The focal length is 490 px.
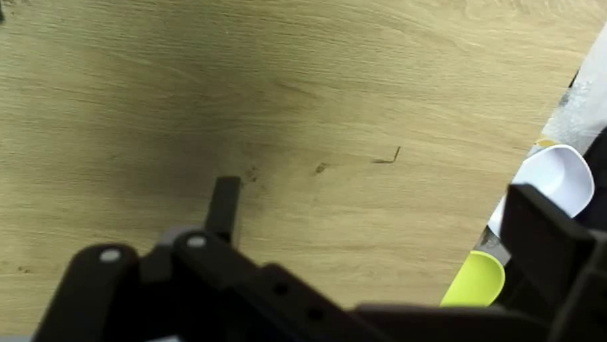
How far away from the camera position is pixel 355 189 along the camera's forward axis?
52.8cm

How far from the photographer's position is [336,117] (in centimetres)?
47.1

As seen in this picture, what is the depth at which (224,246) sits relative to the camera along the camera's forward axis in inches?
4.49

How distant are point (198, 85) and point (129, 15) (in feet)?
0.260

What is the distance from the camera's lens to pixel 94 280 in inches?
3.88

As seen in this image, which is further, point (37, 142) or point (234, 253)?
point (37, 142)

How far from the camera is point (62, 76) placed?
0.374 m

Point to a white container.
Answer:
(563,175)

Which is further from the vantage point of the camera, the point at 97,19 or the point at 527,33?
the point at 527,33

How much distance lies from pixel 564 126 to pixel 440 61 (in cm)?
59.1

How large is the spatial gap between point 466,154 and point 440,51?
0.134m

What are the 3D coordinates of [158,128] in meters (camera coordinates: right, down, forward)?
(-0.128, -0.038, 0.422)

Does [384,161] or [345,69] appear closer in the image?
[345,69]

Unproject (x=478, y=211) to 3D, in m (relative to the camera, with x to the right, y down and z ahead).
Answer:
(0.208, 0.048, 0.603)

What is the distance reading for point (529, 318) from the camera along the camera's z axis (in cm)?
9.7

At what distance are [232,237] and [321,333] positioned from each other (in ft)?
0.171

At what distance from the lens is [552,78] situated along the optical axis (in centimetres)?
52.3

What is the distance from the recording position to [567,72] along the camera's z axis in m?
0.523

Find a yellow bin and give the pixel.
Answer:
[476, 280]
